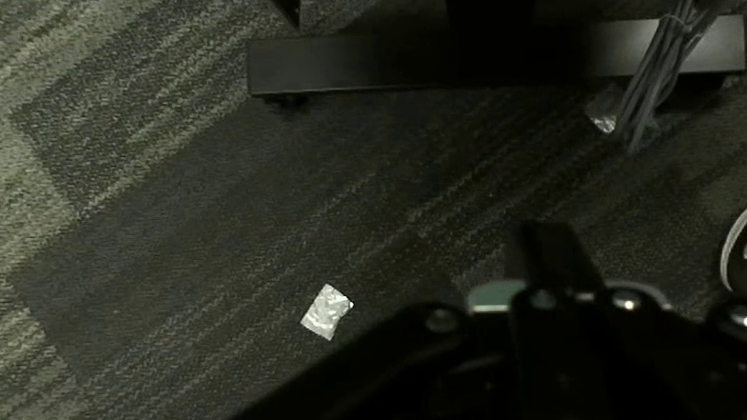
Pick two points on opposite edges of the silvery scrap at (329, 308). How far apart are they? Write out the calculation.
True span ≈ 6.7 cm
Endpoints: (313, 333), (340, 292)
Apparent span = √((340 − 313)² + (333 − 292)²) = 49 px
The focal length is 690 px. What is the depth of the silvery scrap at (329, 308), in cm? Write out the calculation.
Depth = focal length × true span / apparent span = 690 × 6.7 / 49 = 94.3 cm
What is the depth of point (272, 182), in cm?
95.5
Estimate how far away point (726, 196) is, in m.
0.91
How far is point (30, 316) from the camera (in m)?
0.98
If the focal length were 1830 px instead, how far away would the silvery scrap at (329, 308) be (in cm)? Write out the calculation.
Depth = focal length × true span / apparent span = 1830 × 6.7 / 49 = 250.2 cm
